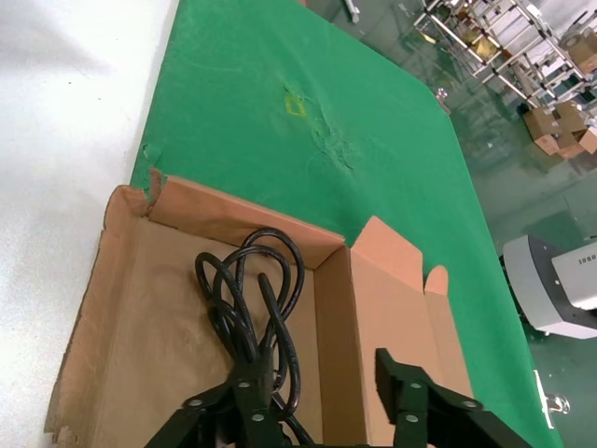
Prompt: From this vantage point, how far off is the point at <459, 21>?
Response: About 13.3 feet.

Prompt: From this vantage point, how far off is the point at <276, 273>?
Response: About 1.2 feet.

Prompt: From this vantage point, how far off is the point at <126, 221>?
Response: About 0.9 feet.

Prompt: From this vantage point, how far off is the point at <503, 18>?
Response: About 12.5 feet.

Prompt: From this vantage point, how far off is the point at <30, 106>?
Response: About 1.0 feet.

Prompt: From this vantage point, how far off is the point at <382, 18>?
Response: About 11.2 feet.

